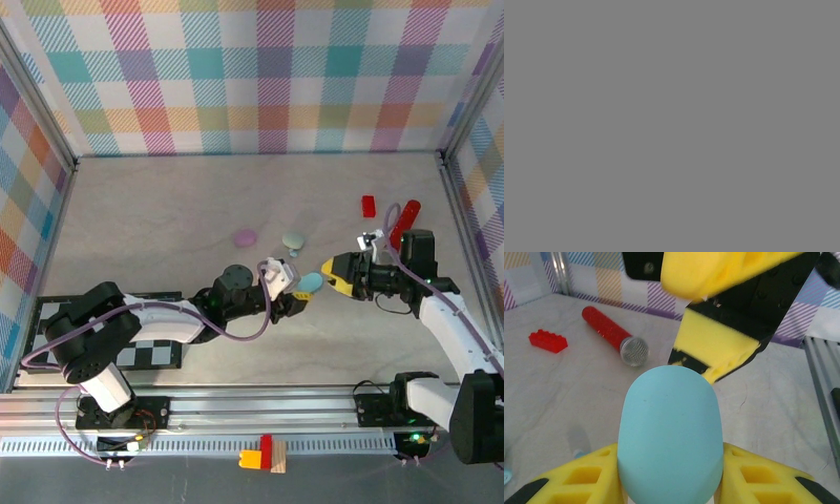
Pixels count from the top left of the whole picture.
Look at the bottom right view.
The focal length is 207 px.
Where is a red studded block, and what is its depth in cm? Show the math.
Position in the image: (548, 340)
Endpoints: (529, 335), (566, 347)
Size in pixels = sqrt((566 - 529)**2 + (347 - 335)**2) = 39 px
Physical size ~ 7.0 cm
Distance from the camera = focal length * physical size / size in pixels = 207 * 7.0 / 39 = 37.2 cm
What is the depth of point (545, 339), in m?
0.38
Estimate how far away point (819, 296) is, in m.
0.47
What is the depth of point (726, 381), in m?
0.36
